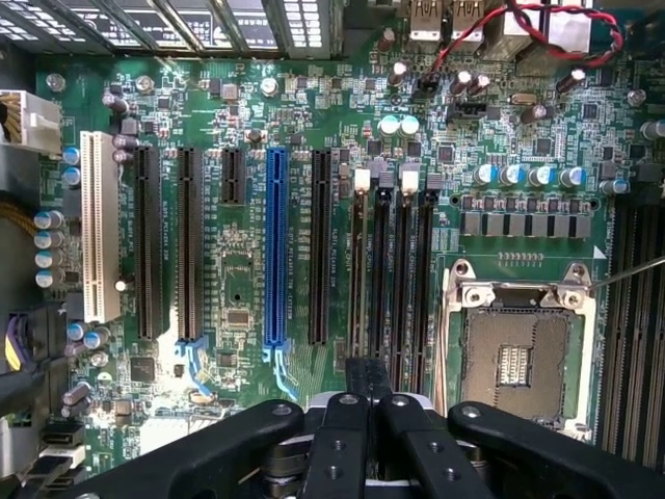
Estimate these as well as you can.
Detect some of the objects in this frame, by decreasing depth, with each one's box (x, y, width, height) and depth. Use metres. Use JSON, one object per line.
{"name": "black PCIe slot", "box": [410, 190, 27, 204], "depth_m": 0.194}
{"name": "silver cylindrical capacitor", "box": [62, 382, 29, 23], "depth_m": 0.193}
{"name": "black PCIe slot", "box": [370, 188, 22, 170], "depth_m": 0.191}
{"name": "black PCIe slot", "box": [177, 148, 27, 193], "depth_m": 0.189}
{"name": "black PCIe slot", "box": [391, 192, 22, 199], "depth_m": 0.185}
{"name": "black RAM slot", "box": [134, 147, 29, 193], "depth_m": 0.185}
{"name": "silver cylindrical capacitor", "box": [598, 179, 31, 16], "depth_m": 0.184}
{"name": "silver cylindrical capacitor", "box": [640, 120, 25, 20], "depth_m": 0.184}
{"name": "black PCIe slot", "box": [309, 150, 22, 194], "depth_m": 0.184}
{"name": "silver cylindrical capacitor", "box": [559, 166, 25, 22], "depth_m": 0.183}
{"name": "blue PCIe slot", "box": [264, 148, 24, 200], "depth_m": 0.183}
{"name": "silver cylindrical capacitor", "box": [528, 166, 24, 21], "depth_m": 0.183}
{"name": "black RAM slot", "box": [221, 149, 25, 57], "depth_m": 0.183}
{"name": "silver cylindrical capacitor", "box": [102, 93, 27, 21], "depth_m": 0.177}
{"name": "silver cylindrical capacitor", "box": [467, 74, 23, 23], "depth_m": 0.177}
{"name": "white PCI slot", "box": [80, 131, 41, 191], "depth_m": 0.176}
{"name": "silver cylindrical capacitor", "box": [520, 104, 27, 21], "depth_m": 0.176}
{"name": "silver cylindrical capacitor", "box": [388, 61, 20, 25], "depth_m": 0.176}
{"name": "silver cylindrical capacitor", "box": [449, 70, 24, 27], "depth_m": 0.176}
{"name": "silver cylindrical capacitor", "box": [556, 69, 30, 25], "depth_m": 0.175}

